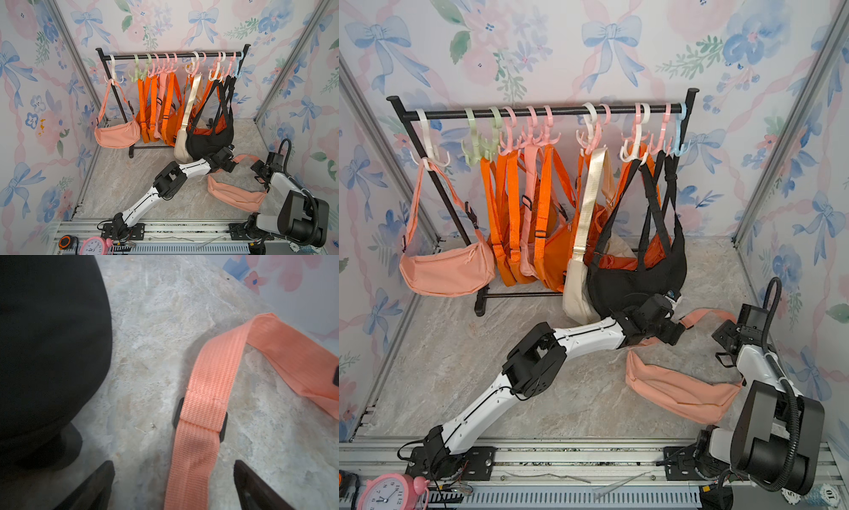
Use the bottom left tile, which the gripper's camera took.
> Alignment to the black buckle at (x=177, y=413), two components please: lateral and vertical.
Right: 0.003 metres; up: 0.005 metres.
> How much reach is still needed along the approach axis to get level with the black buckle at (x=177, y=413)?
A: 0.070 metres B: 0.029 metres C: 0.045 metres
C: 0.045 metres
